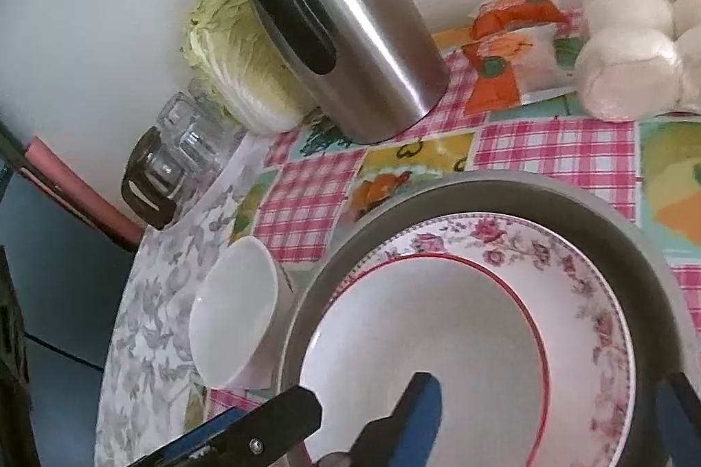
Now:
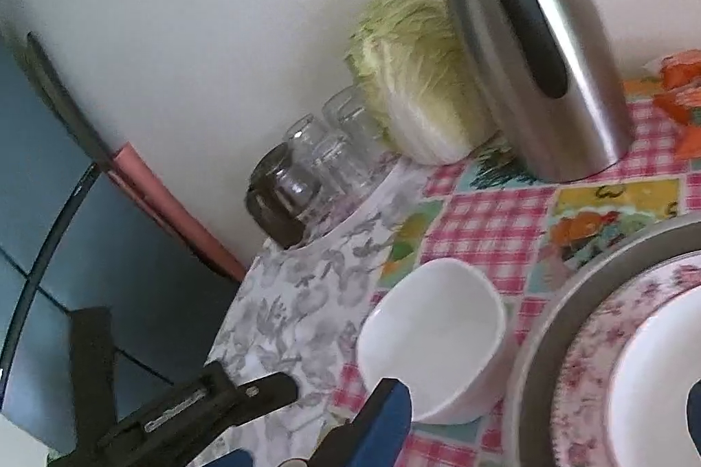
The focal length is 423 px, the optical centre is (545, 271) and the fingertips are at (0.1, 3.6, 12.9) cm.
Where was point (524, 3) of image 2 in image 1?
out of view
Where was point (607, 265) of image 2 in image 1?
[354, 237]
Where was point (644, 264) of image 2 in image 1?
[389, 234]
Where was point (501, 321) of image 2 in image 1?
[275, 295]
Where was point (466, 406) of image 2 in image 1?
[257, 373]
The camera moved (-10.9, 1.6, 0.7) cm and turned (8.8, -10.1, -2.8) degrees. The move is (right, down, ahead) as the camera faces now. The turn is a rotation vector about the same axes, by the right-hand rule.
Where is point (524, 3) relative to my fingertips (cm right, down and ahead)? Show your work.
In image 1: out of view, so can't triangulate
Depth ≈ 22.1 cm
Right of the camera ≈ -1.3 cm
Down from the camera ≈ -16.4 cm
From the fingertips = (right, down, depth) - fingertips = (-1.3, -16.4, 22.1) - (0.1, 3.6, 12.9) = (-1.4, -20.0, 9.2) cm
Would closing now pinch that exact spot? no
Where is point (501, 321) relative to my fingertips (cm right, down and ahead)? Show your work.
In image 1: (275, 295)
Lens distortion: too large to triangulate
Depth ≈ 25.2 cm
Right of the camera = (x - centre x) · depth / focal length = (501 - 545) · 25.2 / 423 = -2.6 cm
Down from the camera = (y - centre y) · depth / focal length = (321 - 271) · 25.2 / 423 = 3.0 cm
From the fingertips = (right, down, depth) - fingertips = (-2.6, 3.0, 25.2) - (0.1, 3.6, 12.9) = (-2.7, -0.6, 12.3) cm
Would closing now pinch that exact spot? no
